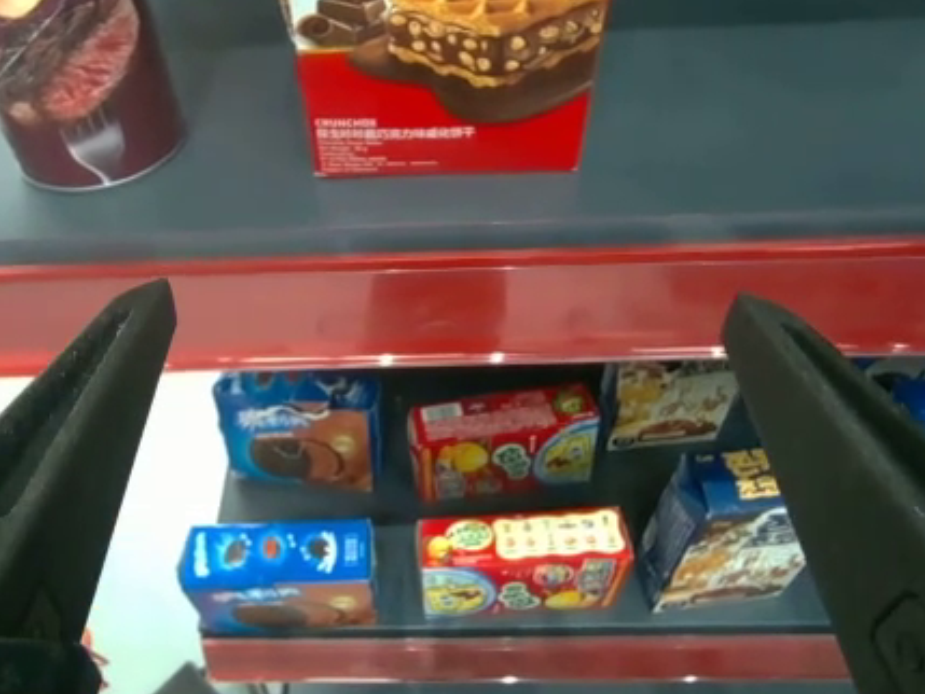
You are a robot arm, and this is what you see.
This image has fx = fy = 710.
Prompt: Looking at this photo directly, which side of the picture is the shelf board at (835,139) on, right or left?
Response: right

Prompt: Starting from the centre of the picture, which direction leads away from the shelf board at (835,139), left or right?
Response: left

